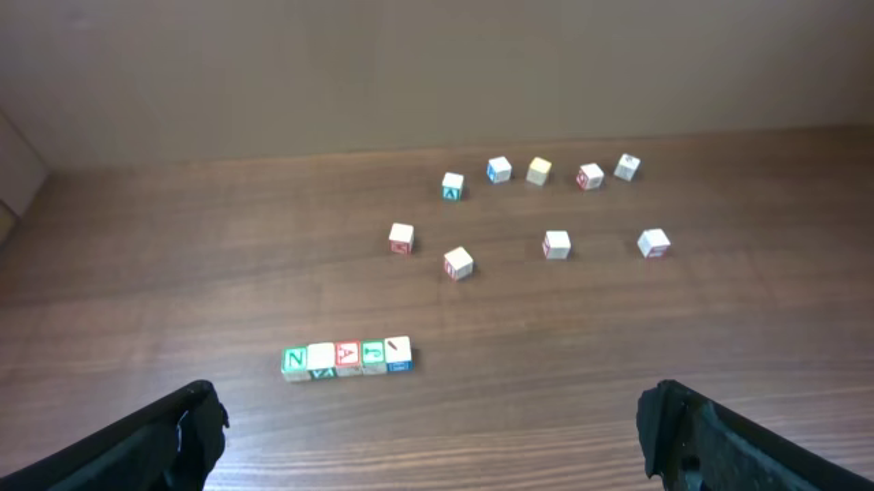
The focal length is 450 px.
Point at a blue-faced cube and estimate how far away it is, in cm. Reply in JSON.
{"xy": [399, 349], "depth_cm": 52.7}
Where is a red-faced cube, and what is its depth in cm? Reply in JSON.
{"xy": [347, 362], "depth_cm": 51.6}
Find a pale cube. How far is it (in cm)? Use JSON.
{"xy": [653, 243], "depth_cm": 64.3}
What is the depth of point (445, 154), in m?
0.790
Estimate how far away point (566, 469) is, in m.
0.477
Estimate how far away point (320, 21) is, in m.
0.609
